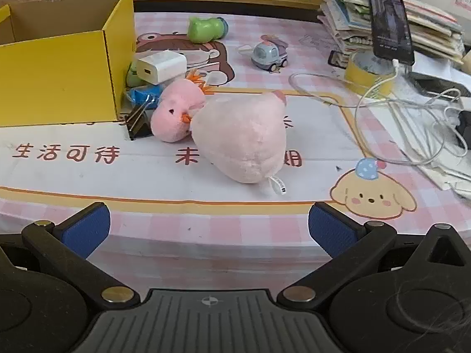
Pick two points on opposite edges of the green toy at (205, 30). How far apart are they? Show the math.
True size ≈ 7.4 cm
Endpoints: (187, 30), (227, 30)
Size in the image = 227 − 187 = 40 px
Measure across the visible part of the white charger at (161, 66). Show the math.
True size ≈ 6.6 cm
Endpoints: (137, 75), (186, 58)
Size in the image = √((186 − 137)² + (75 − 58)²) = 52 px
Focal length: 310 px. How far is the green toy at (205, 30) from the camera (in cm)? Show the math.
Distance = focal length × true size / size in the image = 310 × 7.4 / 40 = 57.4 cm
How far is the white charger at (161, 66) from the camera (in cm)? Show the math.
Distance = focal length × true size / size in the image = 310 × 6.6 / 52 = 39.3 cm
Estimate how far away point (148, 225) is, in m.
0.26
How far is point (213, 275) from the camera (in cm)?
25.4
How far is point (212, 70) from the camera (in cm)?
47.4
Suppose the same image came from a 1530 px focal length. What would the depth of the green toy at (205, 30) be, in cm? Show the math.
Distance = focal length × true size / size in the image = 1530 × 7.4 / 40 = 283.1 cm
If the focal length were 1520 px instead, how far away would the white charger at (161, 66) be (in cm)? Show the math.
Distance = focal length × true size / size in the image = 1520 × 6.6 / 52 = 192.9 cm
